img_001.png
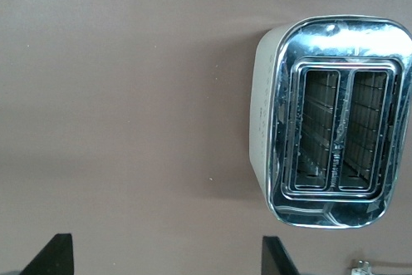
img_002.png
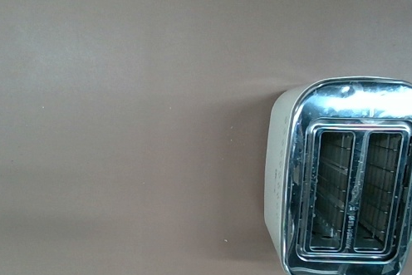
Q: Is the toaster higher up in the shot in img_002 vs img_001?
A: No.
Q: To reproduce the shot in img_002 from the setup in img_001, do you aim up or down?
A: Up.
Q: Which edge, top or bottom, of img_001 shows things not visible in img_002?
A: Bottom.
